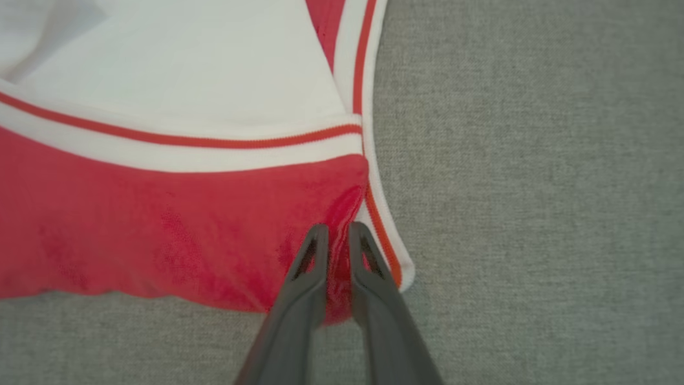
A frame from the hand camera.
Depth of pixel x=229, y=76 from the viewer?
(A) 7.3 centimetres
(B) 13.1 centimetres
(B) 13.1 centimetres
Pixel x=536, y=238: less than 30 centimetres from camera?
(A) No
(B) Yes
(B) Yes
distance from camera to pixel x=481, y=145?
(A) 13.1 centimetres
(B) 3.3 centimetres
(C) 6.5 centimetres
(A) 13.1 centimetres
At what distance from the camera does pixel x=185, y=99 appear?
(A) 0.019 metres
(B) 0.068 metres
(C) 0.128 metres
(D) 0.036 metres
(C) 0.128 metres
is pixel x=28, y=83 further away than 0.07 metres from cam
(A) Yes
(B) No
(A) Yes
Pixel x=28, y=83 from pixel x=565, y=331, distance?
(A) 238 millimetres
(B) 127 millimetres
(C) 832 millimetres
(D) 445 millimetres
(A) 238 millimetres
